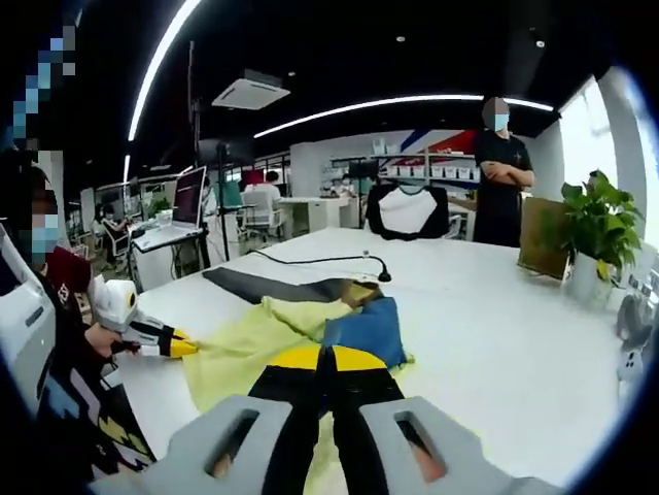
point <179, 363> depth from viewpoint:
24.9 centimeters
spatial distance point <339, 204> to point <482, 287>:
347.4 centimeters
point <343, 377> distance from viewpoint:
7.3 centimeters
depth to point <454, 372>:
23.0 centimeters
